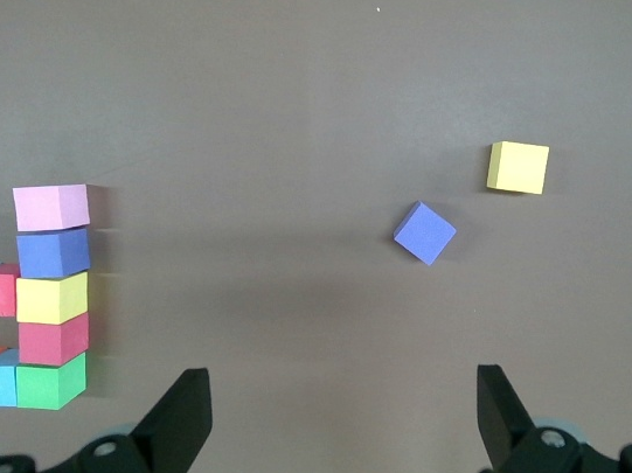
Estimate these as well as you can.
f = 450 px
### Relative to the purple block at (x=424, y=231), tell me if the pink foam cube at (x=9, y=272) is right or left in the image.
left

### Pick the yellow block at (x=53, y=300) as your reference: is the purple block at (x=424, y=231) to the left or to the right in the frame?
right

### Down or up in the picture: which way must the pink block at (x=46, y=345) go to end up at the purple block at (x=424, y=231)?
up

### Camera stays still; the pink block at (x=46, y=345) moves. Right or left to be horizontally centred?
right

### vertically in the picture, does the pink foam cube at (x=9, y=272) go down or up to reach the pink block at (x=46, y=345)?
down

